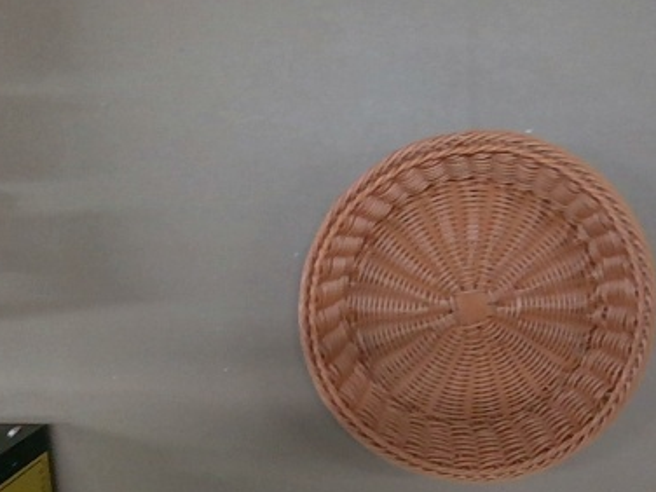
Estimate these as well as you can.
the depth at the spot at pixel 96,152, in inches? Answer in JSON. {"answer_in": 24.7}
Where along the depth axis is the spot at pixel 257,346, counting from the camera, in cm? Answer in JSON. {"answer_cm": 62.3}
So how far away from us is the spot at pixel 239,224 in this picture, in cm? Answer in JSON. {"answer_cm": 61.6}
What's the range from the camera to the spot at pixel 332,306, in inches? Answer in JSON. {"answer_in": 22.9}
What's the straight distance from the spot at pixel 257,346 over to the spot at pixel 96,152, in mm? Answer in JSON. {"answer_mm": 220}
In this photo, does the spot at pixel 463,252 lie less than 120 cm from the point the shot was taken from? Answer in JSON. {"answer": true}
